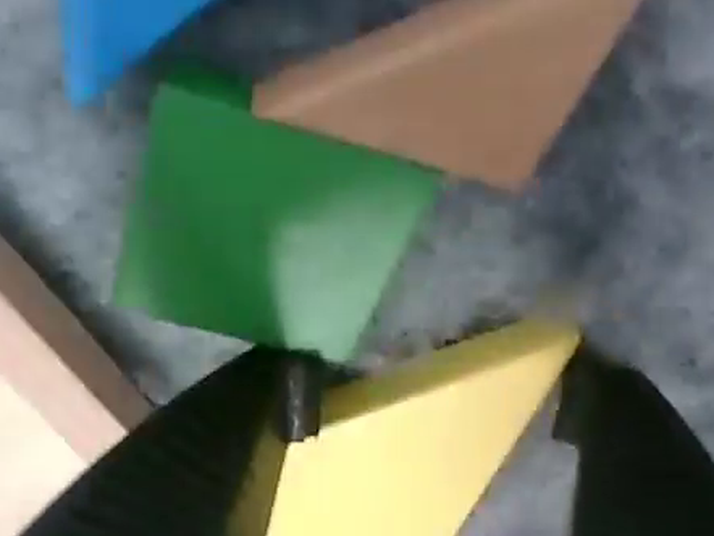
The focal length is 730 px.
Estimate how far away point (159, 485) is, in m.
0.089
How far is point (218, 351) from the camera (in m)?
0.118
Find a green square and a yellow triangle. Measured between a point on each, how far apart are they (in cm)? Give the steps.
Green square: pixel (267, 231), depth: about 10.3 cm
Yellow triangle: pixel (388, 496), depth: about 13.5 cm
Offset in the image plane: about 5.2 cm
Depth offset = 13.5 - 10.3 = 3.2 cm
Total distance = sqrt(offset in the image plane^2 + depth offset^2) = sqrt(5.2^2 + 3.2^2) = 6.1 cm
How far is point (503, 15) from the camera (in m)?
0.084
